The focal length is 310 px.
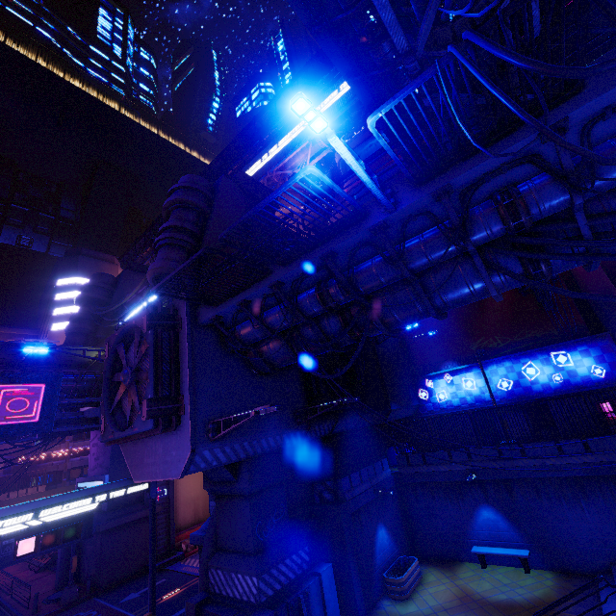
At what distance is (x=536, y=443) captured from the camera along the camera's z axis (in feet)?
48.8

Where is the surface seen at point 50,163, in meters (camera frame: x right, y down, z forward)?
(-57.05, -32.10, 68.25)

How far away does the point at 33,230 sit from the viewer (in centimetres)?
6712

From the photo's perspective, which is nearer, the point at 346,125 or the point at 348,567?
the point at 348,567

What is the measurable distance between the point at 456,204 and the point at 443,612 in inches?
619

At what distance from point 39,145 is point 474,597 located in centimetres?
9333

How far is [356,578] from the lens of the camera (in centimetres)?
1318

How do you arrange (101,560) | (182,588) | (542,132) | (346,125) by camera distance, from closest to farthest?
(542,132) < (182,588) < (101,560) < (346,125)

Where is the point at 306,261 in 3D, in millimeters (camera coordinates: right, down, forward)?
(-39, -1268, 8367)

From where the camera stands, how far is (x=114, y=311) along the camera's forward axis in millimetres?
29656

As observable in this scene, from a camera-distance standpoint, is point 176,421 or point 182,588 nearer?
point 176,421

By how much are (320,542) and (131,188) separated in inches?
3362

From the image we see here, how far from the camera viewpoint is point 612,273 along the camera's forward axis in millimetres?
23672

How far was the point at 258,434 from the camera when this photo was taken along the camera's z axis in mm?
11641

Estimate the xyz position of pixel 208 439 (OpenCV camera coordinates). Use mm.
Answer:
(-3252, 4289, 10055)

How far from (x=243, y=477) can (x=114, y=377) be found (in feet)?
21.3

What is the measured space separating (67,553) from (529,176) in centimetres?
3539

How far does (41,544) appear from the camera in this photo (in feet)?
33.6

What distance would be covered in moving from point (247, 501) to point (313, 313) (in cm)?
780

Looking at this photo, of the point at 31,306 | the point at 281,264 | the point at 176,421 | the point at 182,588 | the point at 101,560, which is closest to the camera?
the point at 281,264

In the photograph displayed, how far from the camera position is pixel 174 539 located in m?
25.7

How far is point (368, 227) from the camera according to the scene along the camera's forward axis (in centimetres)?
730

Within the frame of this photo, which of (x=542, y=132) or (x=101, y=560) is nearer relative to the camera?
(x=542, y=132)
